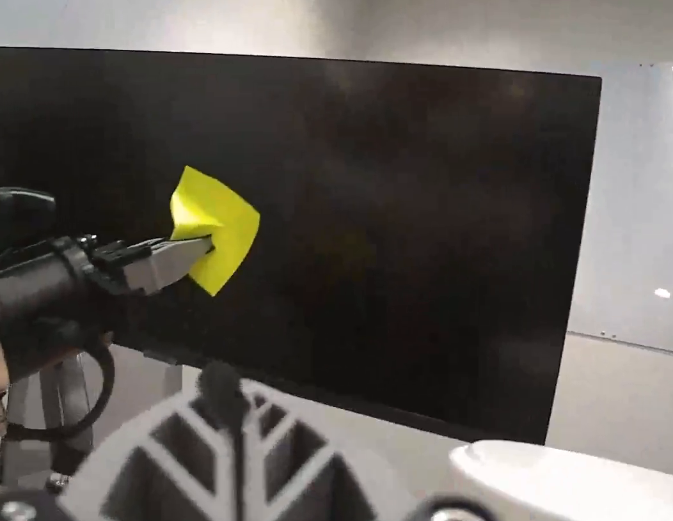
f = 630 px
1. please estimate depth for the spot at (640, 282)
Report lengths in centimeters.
Maybe 260 cm.
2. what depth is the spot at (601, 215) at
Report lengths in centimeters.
The depth is 273 cm.
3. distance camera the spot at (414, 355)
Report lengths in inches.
Roughly 24 in from the viewpoint.
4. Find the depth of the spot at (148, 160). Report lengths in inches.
The camera is 28 in from the spot at (148, 160).
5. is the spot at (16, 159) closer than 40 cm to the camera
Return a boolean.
False
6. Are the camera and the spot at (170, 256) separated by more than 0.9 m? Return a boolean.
False
